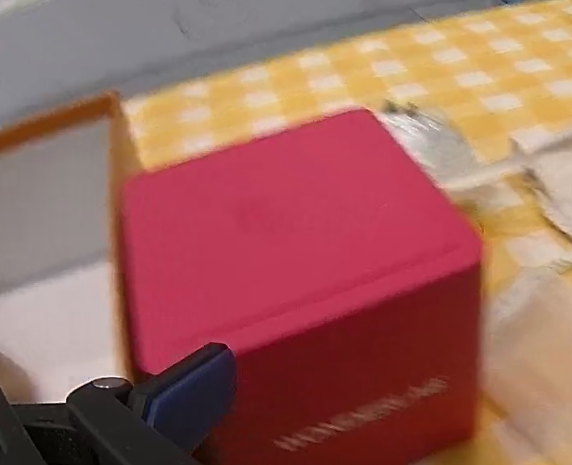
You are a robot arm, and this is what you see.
Query: What's the range from the camera to the spot at x=94, y=355?
A) 34.3cm
B) 20.2cm
Result: A
Query: In this picture, how far from the camera is the spot at x=90, y=190?
A) 72.3cm
B) 37.4cm
C) 19.4cm
D) 10.0cm
Result: B
Query: Please determine whether the spot at x=196, y=277 is closer to the camera than the spot at x=528, y=173.
A) No
B) Yes
Result: B
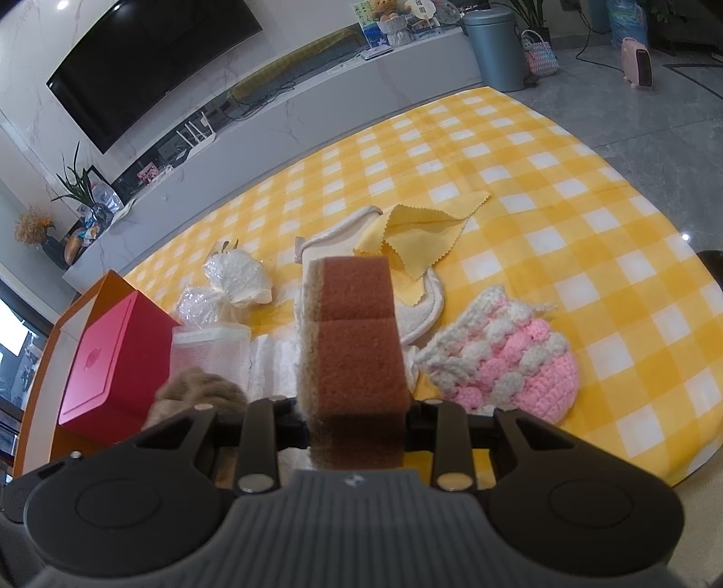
Query: What's the range from the camera to the spot at x=273, y=270?
A) 37.4cm
B) 71.8cm
Result: A
Query: In this picture, how far from the camera is the spot at x=120, y=198?
A) 174.9cm
B) 49.7cm
C) 75.6cm
D) 115.0cm
Result: A
Query: Please determine whether the spot at x=142, y=199 is closer to the camera than the spot at x=340, y=305.
A) Yes
B) No
Result: B
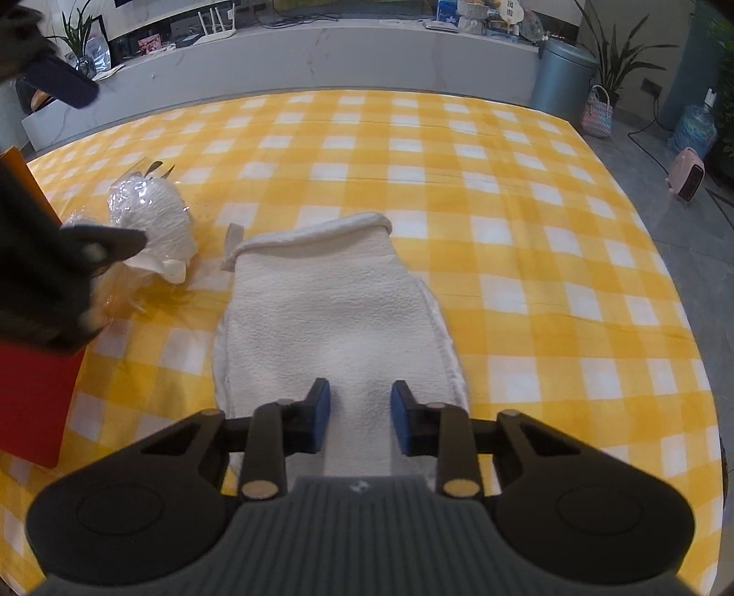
Query: What's the range from the camera to the spot at x=232, y=51?
A) 109.4cm
B) 235.6cm
Result: A
Query: In this picture, how far from the camera is the spot at x=301, y=68?
A) 211.7cm
B) 375.8cm
C) 119.3cm
D) 67.2cm
Result: C
Query: Please determine whether the spot at x=91, y=143 is closer to the camera than the spot at x=616, y=392.
A) Yes
B) No
Result: B
